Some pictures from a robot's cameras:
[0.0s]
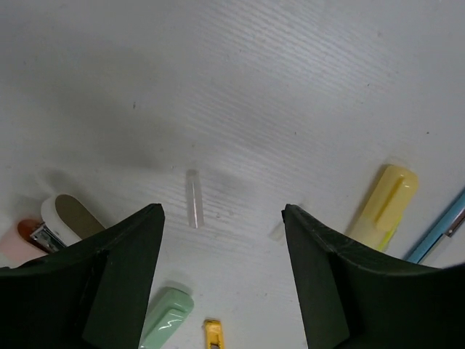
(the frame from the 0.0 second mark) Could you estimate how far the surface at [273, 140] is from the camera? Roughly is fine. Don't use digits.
Eighteen centimetres
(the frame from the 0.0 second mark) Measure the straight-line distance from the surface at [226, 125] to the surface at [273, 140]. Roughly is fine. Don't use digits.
Three centimetres
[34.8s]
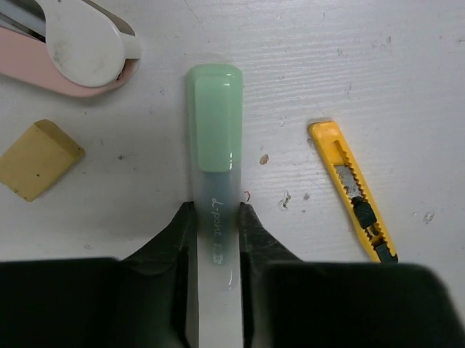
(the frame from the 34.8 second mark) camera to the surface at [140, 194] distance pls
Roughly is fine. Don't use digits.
Fourteen centimetres
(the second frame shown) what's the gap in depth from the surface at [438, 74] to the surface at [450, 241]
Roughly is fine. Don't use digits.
Four centimetres
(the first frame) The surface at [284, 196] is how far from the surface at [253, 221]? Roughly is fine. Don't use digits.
Three centimetres
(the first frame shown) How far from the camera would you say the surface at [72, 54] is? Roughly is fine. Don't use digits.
Fourteen centimetres
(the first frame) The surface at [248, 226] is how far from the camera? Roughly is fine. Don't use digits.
Twenty centimetres
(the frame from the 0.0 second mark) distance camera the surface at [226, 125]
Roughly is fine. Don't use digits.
Seventeen centimetres
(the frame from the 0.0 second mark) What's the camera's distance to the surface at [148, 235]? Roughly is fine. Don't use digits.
Twelve centimetres
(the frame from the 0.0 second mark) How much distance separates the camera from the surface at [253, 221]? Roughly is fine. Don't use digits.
Twenty centimetres
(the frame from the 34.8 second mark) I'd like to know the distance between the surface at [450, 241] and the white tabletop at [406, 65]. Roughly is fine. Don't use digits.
Twelve centimetres
